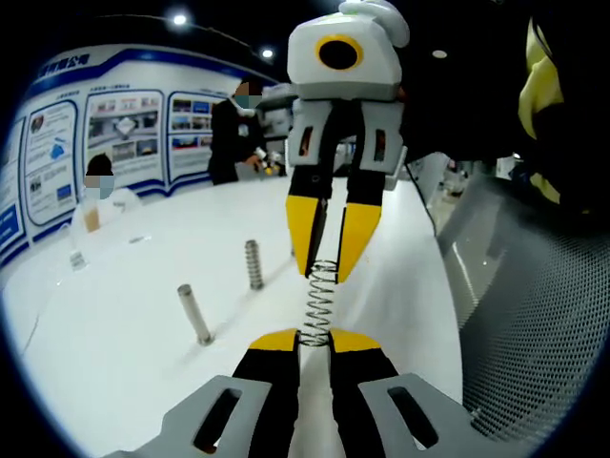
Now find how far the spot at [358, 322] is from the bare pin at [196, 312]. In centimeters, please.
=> That's roughly 14.4 centimeters.
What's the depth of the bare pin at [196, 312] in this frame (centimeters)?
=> I'd estimate 13.2 centimeters.
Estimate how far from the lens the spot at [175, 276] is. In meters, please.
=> About 0.236 meters.
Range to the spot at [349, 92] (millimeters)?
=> I'd say 113 millimeters.
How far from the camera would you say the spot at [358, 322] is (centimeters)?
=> Around 17.6 centimeters.
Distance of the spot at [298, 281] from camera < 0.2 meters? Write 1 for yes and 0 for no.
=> 0
